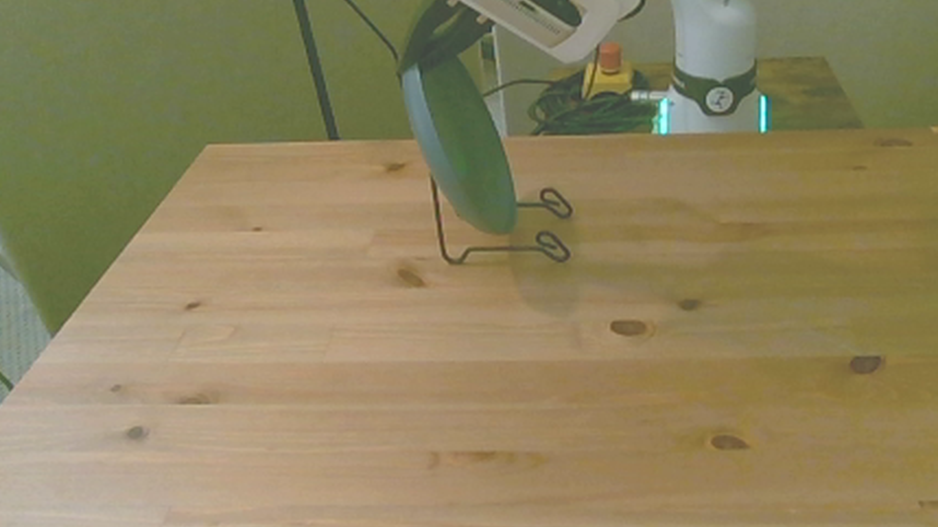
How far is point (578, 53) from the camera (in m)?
0.68
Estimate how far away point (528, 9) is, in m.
0.64
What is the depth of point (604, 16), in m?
0.65
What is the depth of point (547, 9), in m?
0.64
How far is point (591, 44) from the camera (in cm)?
67.3
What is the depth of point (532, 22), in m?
0.65
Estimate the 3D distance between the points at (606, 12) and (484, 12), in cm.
9.3
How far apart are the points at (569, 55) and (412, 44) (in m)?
0.12
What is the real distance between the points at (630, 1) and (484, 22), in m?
0.11
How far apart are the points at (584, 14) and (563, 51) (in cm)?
3.8
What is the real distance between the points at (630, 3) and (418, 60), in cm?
17.3
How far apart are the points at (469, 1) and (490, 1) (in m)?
0.02
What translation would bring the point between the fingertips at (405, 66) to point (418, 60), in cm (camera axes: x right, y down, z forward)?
1.5, -0.2, -1.9
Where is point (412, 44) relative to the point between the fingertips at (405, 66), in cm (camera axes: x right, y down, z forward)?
1.1, -1.3, -3.0
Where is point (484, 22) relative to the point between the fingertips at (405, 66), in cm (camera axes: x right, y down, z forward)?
7.0, -2.7, -4.4
